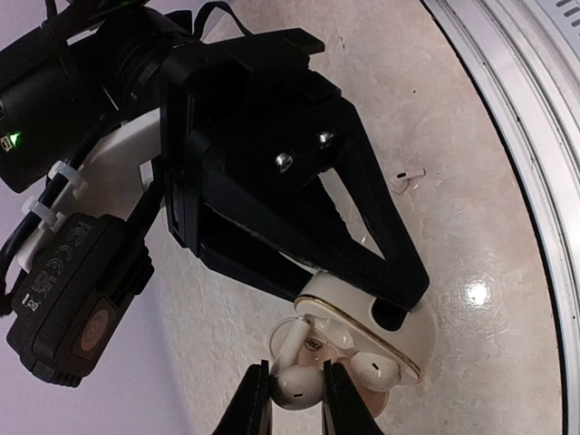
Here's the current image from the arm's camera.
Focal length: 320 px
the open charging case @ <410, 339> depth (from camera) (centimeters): 9
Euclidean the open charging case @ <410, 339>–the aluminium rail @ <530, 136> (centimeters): 19
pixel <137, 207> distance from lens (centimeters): 10
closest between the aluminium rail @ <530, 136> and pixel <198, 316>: aluminium rail @ <530, 136>
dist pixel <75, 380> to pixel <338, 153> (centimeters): 12
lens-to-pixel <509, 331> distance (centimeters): 20
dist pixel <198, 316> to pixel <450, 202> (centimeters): 46
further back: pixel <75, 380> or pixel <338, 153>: pixel <338, 153>
